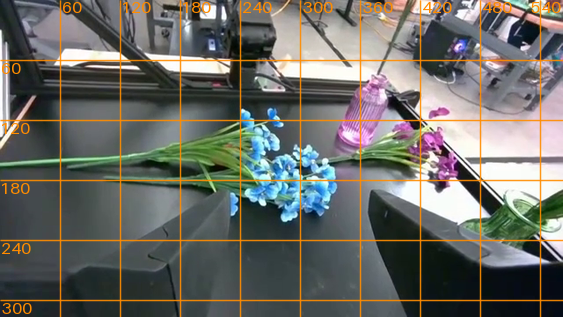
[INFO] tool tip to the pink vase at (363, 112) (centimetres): 41
